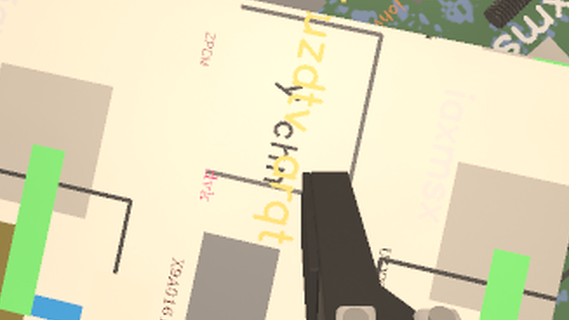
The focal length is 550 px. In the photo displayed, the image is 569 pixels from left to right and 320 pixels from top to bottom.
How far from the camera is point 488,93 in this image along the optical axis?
0.16 meters

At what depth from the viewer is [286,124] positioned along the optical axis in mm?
168

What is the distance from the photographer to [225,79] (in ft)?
0.55

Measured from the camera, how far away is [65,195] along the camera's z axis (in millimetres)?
176

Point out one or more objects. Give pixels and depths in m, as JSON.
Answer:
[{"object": "book", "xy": [194, 188], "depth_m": 0.172}]

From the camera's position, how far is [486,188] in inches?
6.52

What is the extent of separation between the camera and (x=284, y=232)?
0.17 m

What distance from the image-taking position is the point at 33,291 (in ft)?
0.59
